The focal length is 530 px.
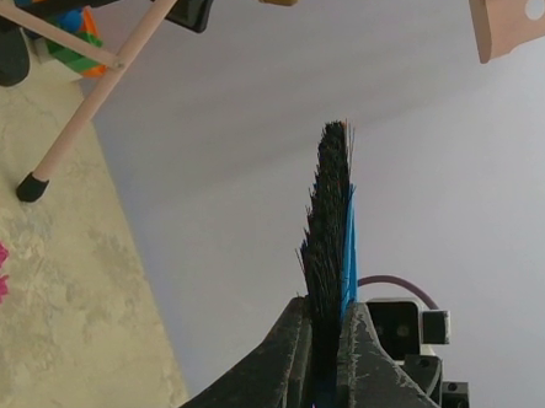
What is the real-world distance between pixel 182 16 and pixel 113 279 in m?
0.308

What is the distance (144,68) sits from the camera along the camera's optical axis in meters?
0.772

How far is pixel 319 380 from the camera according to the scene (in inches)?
4.80

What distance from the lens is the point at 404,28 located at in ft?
2.408

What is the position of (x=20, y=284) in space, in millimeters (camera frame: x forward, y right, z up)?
(474, -207, -68)

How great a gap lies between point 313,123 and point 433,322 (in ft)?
1.460

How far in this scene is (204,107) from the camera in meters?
0.763

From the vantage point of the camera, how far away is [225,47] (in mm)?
761

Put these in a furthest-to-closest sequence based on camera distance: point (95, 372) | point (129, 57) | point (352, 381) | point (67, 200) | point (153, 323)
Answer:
point (153, 323) > point (67, 200) > point (95, 372) > point (129, 57) > point (352, 381)

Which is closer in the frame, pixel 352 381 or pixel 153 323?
pixel 352 381

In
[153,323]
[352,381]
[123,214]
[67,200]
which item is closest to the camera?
[352,381]

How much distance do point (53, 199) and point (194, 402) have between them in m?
0.541

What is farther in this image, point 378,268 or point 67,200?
point 378,268

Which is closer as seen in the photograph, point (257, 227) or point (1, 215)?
point (1, 215)

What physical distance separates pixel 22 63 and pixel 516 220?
636mm

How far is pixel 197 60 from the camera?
76.5 cm

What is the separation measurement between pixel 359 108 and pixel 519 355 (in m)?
0.425

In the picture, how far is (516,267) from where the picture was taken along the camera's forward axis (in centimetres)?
71.6

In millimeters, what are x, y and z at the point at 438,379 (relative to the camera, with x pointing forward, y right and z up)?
(302, 99, -105)

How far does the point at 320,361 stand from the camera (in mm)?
126

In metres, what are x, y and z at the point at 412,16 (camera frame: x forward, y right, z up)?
(0.733, 0.199, 0.265)

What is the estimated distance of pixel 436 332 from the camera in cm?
34.9

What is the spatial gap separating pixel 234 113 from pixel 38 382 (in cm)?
43.1
